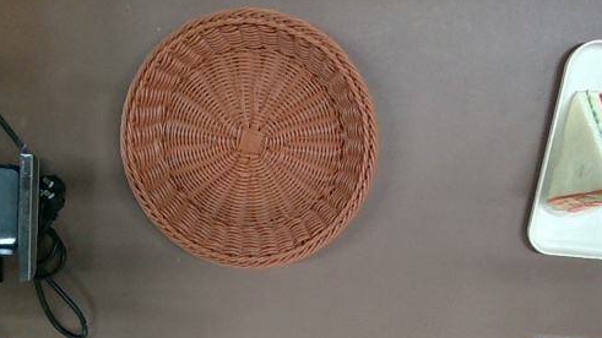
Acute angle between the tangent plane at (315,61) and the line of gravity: 31°
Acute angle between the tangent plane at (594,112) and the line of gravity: 37°
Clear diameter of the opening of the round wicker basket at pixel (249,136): 0.276 m
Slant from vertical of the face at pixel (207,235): 36°
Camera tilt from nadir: 9°
